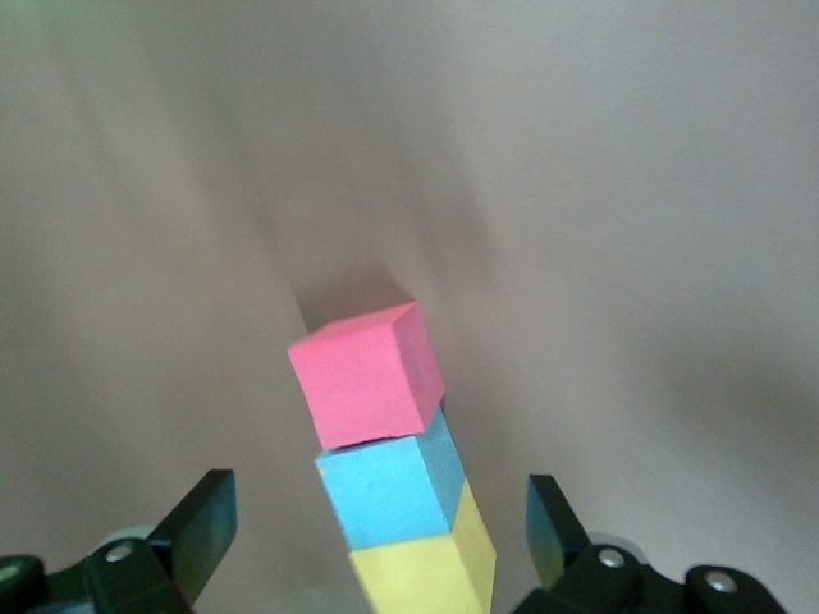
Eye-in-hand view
After turning the picture upside down, would the pink block at (367, 374) end up nearer the bottom edge than the light blue block at (393, 489)? Yes
Suppose the wrist-camera picture is spun 180 degrees. Of the light blue block at (393, 489) or the pink block at (367, 374), which ends up closer to the image's top? The light blue block
